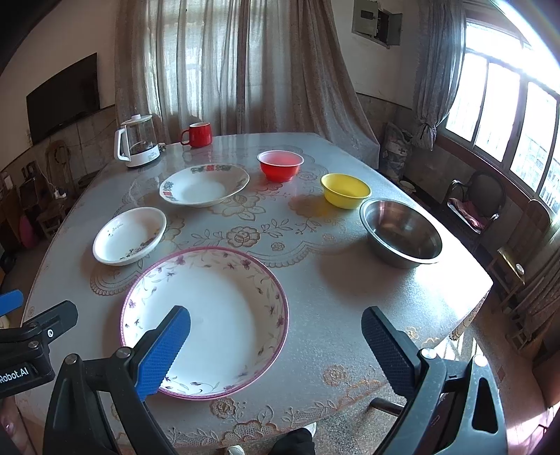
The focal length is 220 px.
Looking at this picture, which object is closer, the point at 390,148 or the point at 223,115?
the point at 223,115

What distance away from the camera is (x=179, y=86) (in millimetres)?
1294

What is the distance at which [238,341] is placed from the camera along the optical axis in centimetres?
22.2

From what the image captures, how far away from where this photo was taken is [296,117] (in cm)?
166.7

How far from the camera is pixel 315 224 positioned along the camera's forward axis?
1.294 feet

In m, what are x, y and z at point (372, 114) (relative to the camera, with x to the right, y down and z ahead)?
(1.186, -1.600, 2.092)

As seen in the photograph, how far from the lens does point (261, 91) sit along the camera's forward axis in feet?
5.077

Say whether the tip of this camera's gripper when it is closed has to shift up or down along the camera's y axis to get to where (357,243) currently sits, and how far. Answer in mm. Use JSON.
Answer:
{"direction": "up", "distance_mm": 39}

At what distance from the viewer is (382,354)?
82 mm

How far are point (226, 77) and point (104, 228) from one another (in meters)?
1.751

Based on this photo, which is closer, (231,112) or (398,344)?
(398,344)

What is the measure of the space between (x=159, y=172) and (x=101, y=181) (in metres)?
0.248

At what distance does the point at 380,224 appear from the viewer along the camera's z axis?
376mm

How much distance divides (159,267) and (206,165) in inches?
13.06

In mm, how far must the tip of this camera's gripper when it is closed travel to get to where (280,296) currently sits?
121

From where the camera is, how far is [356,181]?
0.467 meters

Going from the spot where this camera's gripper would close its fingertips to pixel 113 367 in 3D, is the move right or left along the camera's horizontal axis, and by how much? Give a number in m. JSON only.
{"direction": "left", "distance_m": 0.062}

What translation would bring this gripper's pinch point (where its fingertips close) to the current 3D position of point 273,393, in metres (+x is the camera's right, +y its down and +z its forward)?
(-0.003, 0.118, 0.057)

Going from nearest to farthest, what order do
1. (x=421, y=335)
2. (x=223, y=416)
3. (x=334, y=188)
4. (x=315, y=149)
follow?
(x=223, y=416)
(x=421, y=335)
(x=334, y=188)
(x=315, y=149)

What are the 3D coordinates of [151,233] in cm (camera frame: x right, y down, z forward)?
(-22.7, -2.1, 34.7)

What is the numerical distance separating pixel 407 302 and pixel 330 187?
31.1 cm

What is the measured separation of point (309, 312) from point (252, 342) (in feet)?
0.272

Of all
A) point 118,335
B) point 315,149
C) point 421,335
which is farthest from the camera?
point 315,149

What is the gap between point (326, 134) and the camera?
5.483ft

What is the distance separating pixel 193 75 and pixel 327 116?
120.6 centimetres

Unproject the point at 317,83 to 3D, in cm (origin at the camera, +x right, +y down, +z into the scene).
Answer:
(35.6, -136.0, 142.2)

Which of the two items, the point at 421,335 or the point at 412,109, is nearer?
the point at 421,335
